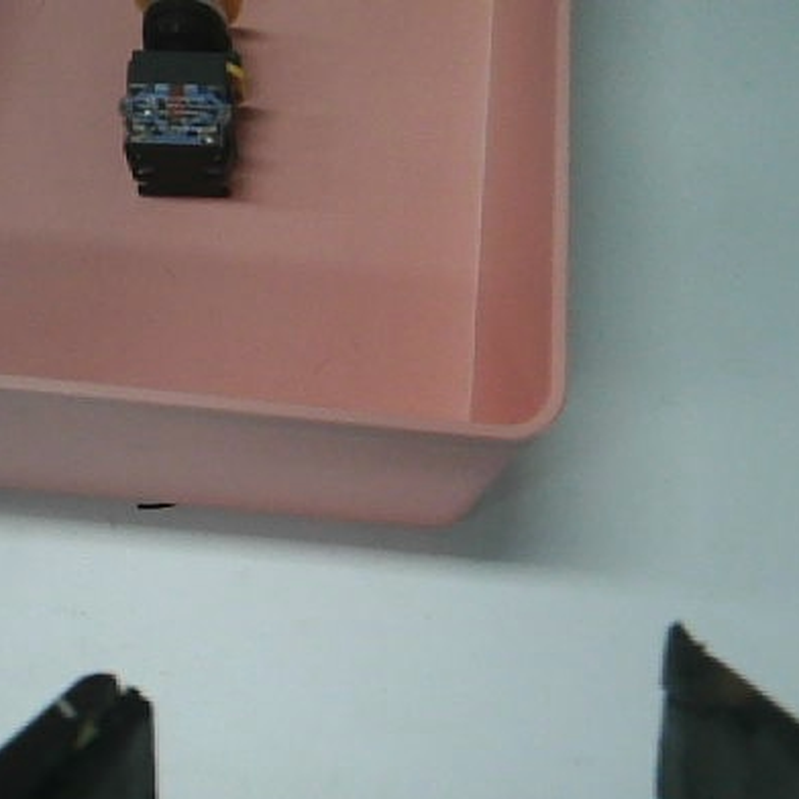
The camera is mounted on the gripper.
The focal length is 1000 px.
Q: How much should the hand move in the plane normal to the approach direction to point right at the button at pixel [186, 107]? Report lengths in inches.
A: 2.8 inches to the left, 2.5 inches up
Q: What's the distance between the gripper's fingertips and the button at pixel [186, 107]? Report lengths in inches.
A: around 11.1 inches
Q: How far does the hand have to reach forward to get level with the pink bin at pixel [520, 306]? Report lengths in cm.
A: around 17.8 centimetres
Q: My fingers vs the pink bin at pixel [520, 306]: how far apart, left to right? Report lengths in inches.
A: 1.4 inches to the right
